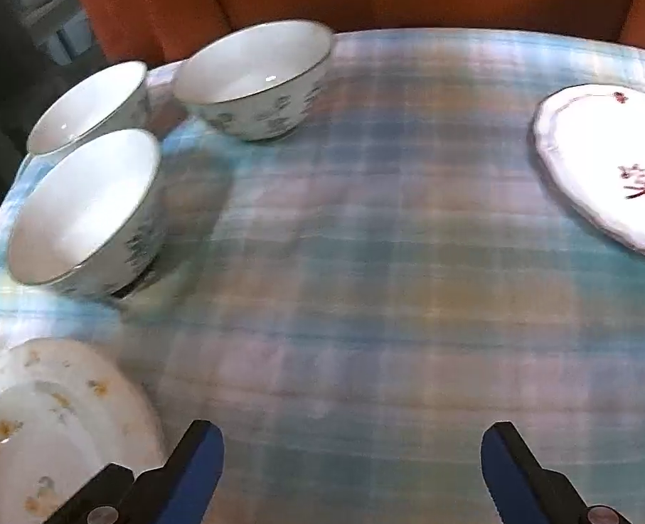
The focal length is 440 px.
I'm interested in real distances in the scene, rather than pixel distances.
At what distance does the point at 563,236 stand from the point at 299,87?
0.19 m

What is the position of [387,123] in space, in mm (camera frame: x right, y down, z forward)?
(50, -110, 331)

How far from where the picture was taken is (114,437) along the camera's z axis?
179 millimetres

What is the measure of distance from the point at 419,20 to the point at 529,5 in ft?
0.38

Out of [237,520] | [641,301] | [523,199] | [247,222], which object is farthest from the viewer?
[247,222]

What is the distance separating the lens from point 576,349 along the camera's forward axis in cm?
20.1

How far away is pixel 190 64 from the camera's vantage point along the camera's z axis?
1.049ft

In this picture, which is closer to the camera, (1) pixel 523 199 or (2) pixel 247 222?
(1) pixel 523 199

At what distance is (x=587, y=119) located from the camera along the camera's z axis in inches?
10.78

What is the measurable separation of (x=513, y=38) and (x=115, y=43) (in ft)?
1.55

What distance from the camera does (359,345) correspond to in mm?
228

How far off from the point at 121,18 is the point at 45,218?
32.7 centimetres

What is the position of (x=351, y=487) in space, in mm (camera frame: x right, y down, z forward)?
(13, 105, 186)

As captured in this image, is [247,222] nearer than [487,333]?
No

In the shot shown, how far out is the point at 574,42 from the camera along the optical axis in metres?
0.35

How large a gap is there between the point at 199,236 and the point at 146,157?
2.68 inches

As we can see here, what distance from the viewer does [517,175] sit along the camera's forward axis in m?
0.28

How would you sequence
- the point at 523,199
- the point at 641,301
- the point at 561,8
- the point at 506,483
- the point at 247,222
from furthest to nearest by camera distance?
the point at 561,8, the point at 247,222, the point at 523,199, the point at 641,301, the point at 506,483

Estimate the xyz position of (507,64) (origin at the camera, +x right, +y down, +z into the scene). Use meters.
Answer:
(0.169, -0.191, 0.358)

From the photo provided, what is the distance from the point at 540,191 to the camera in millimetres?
266

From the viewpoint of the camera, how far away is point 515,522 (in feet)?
0.22

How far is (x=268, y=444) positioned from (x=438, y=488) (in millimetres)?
87
